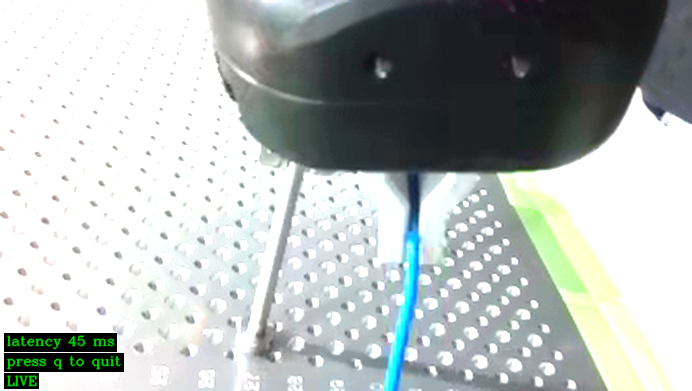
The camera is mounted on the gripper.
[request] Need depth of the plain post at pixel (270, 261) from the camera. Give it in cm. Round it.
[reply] 27
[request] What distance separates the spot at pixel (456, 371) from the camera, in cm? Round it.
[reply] 32
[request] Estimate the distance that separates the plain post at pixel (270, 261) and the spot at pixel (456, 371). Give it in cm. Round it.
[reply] 12
